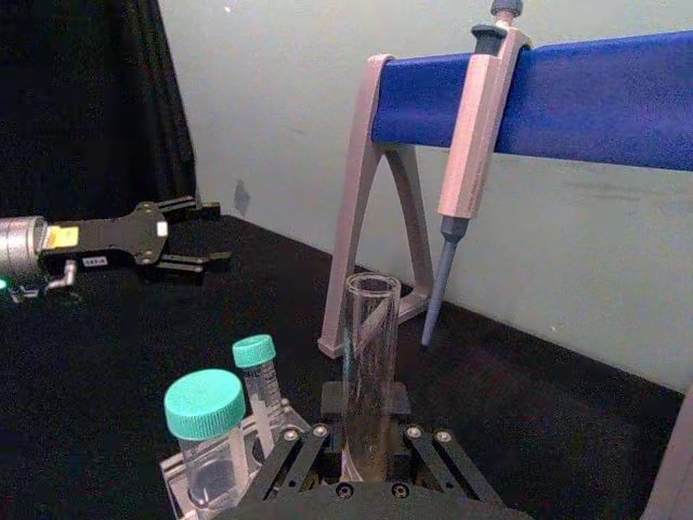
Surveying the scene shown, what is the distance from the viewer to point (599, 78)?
0.238 m

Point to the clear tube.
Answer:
(369, 375)

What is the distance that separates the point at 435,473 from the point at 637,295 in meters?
0.332

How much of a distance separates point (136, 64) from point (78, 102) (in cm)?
13.9

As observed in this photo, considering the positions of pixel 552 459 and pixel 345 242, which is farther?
pixel 345 242

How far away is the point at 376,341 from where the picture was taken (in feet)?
0.424

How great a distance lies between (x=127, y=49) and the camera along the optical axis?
2.862 feet

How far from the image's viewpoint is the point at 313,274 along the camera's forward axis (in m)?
0.602

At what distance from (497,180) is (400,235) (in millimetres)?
159

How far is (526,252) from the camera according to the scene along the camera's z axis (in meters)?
0.426

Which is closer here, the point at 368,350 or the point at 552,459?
the point at 368,350

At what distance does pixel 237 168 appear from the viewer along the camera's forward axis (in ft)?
2.726

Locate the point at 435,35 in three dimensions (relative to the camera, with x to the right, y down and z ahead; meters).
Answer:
(0.093, -0.230, 0.432)

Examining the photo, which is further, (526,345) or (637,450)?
(526,345)

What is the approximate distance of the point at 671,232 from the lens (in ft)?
1.082

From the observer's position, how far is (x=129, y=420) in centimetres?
34.7

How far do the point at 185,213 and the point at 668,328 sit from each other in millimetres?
443

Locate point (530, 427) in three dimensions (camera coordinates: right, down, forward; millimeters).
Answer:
(142, 128, 324)
